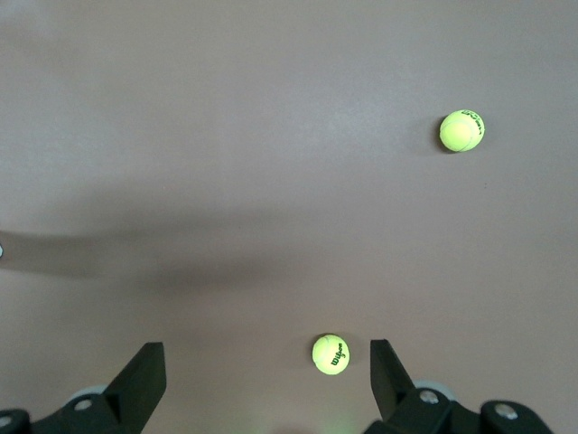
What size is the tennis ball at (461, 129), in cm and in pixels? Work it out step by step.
Physical size ≈ 6.3 cm
Endpoints: (448, 116), (476, 144)
Apparent size = √((476 − 448)² + (144 − 116)²) = 40 px
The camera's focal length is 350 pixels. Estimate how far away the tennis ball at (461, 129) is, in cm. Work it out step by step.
Depth = focal length × physical size ÷ apparent size = 350 × 6.3 ÷ 40 = 55.1 cm
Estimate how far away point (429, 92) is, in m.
0.594
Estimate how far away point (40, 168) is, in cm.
62.9
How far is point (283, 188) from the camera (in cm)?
62.7
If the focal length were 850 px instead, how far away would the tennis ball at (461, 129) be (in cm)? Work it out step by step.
Depth = focal length × physical size ÷ apparent size = 850 × 6.3 ÷ 40 = 133.9 cm
